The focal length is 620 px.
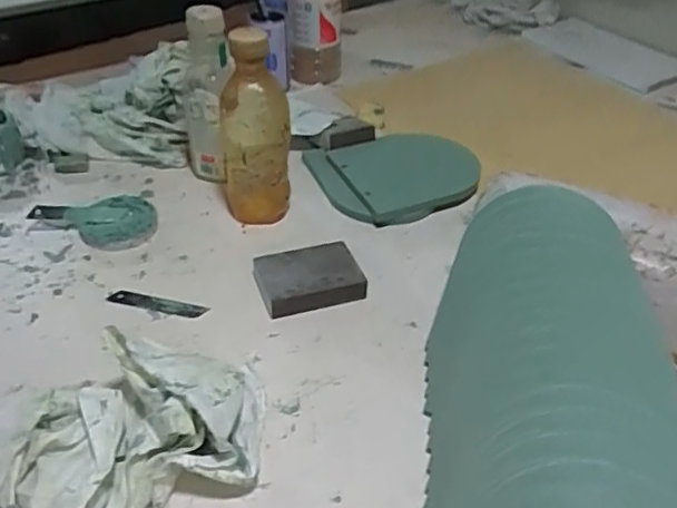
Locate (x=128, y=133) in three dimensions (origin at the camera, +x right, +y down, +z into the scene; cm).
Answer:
(-28.0, -16.1, 82.8)

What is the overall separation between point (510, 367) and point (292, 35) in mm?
748

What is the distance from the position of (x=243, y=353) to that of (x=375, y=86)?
2.019 feet

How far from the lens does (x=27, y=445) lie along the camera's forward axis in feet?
1.455

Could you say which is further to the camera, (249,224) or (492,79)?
(492,79)

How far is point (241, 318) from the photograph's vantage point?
59.5 cm

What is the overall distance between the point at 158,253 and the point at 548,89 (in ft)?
2.457

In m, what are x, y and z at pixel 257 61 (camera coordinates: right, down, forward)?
(-0.081, -0.192, 0.622)

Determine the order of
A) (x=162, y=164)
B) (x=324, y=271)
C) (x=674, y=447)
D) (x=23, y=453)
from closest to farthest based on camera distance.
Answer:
(x=674, y=447), (x=23, y=453), (x=324, y=271), (x=162, y=164)

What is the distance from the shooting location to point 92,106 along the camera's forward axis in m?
0.872

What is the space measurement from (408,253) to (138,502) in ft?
1.260

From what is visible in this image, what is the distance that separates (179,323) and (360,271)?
0.186 metres

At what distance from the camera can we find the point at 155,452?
1.473 feet

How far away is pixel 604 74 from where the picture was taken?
1135 millimetres

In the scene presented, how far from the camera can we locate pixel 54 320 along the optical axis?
1.957 feet

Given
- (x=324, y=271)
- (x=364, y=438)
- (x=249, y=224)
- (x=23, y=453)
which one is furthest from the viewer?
(x=249, y=224)

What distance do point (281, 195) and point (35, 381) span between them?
315 millimetres

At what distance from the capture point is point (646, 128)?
41.21 inches

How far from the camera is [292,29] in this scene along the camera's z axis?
0.991 m

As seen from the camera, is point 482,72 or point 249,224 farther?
point 482,72

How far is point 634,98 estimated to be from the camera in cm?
108.7

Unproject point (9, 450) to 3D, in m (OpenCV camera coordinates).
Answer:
(-0.239, 0.143, 0.451)
